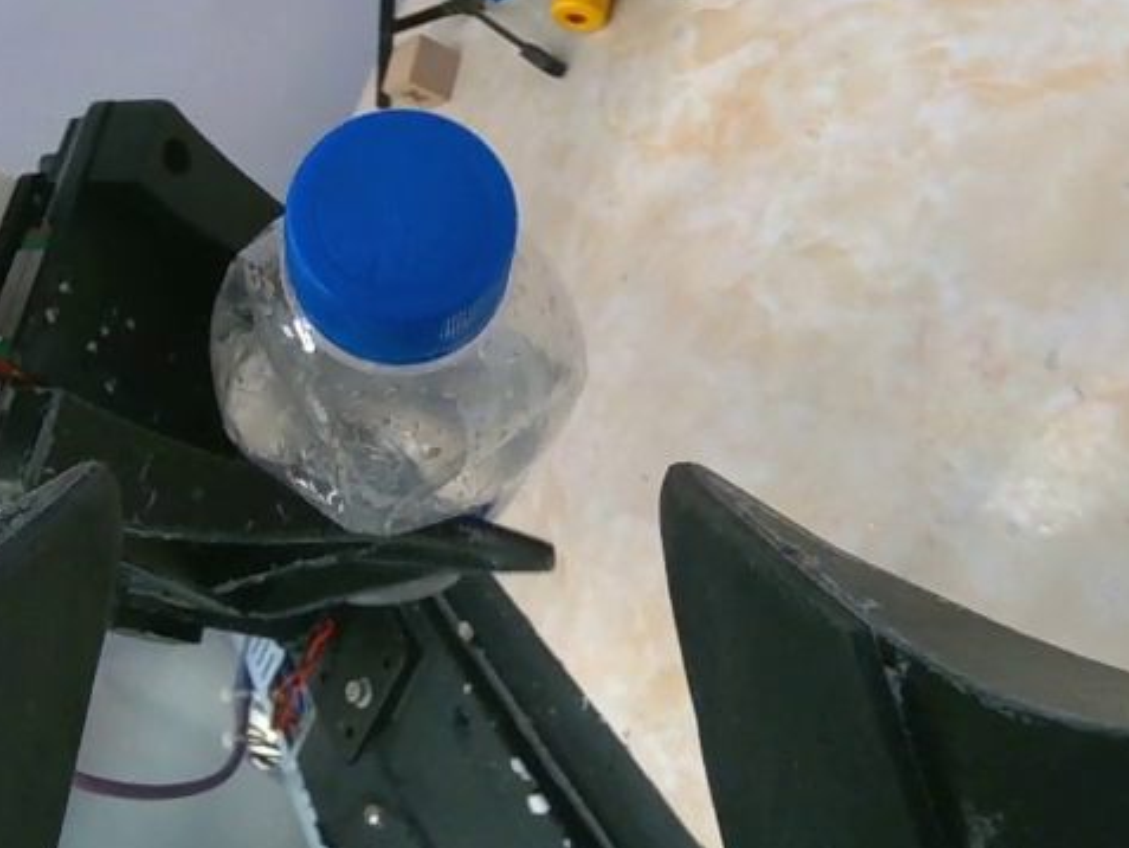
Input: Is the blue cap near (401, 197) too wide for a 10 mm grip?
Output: Yes.
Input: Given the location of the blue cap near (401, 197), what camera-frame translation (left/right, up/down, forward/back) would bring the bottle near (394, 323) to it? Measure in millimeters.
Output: Right by 1 mm / up by 15 mm / forward by 2 mm.
